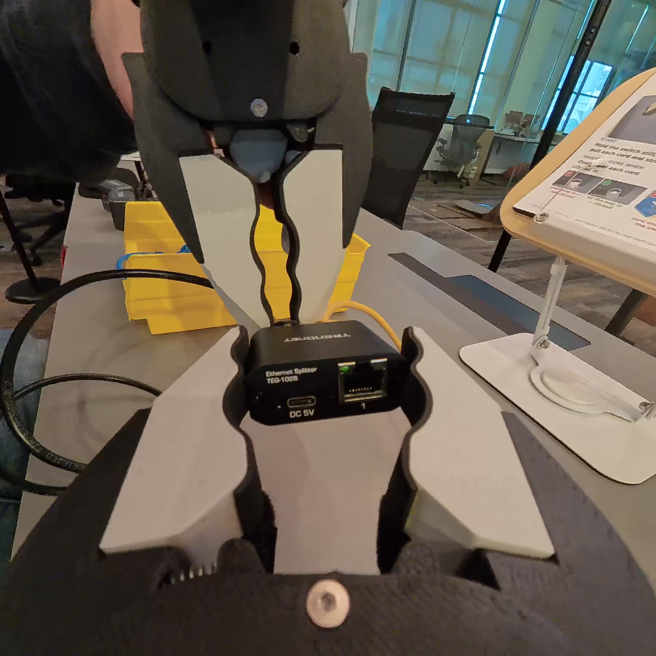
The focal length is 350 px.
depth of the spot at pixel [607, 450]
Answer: 13.3 inches
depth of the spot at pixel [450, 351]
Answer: 18.5 inches
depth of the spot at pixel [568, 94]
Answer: 61.8 inches
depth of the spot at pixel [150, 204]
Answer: 20.3 inches
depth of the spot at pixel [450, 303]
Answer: 23.5 inches
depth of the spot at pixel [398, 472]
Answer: 3.0 inches
